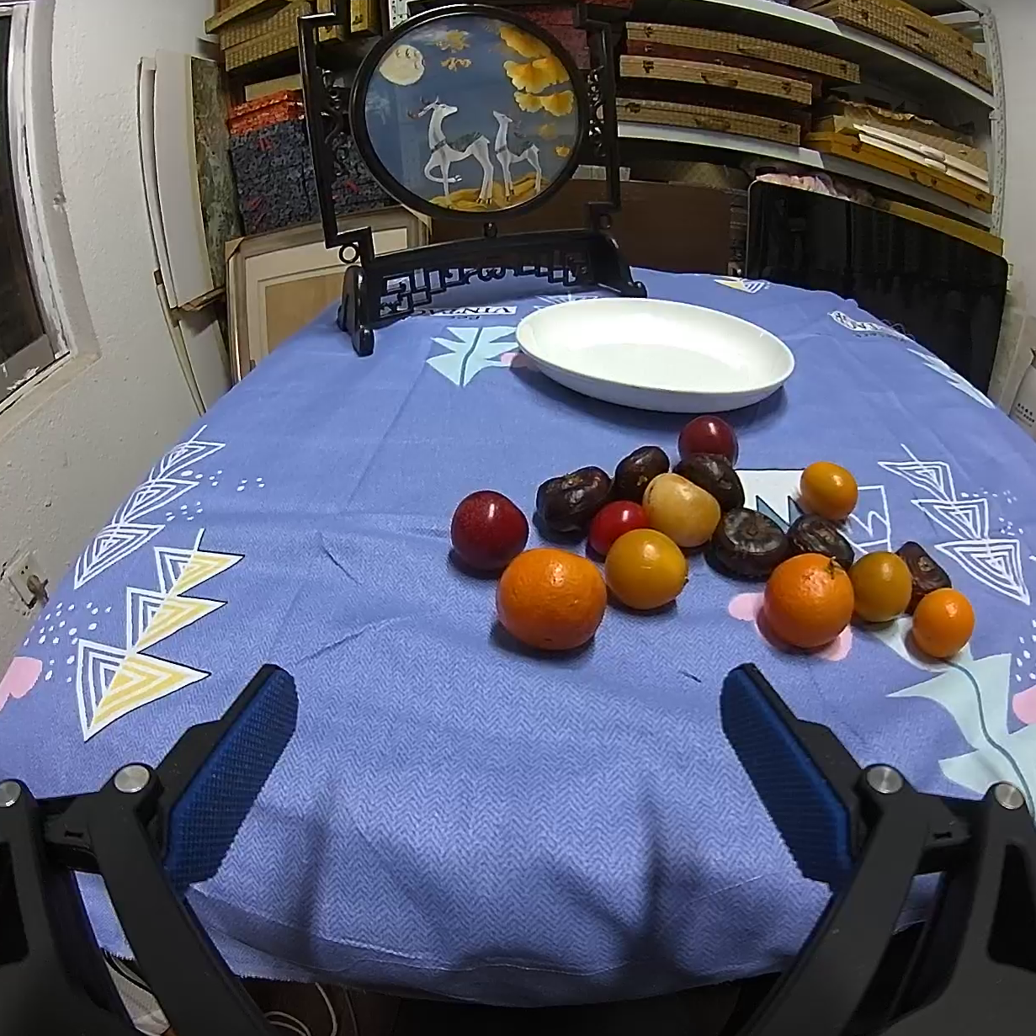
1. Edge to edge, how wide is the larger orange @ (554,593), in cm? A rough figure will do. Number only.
4
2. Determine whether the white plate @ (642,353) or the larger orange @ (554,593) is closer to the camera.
larger orange
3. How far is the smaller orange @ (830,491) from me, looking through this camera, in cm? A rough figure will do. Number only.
27
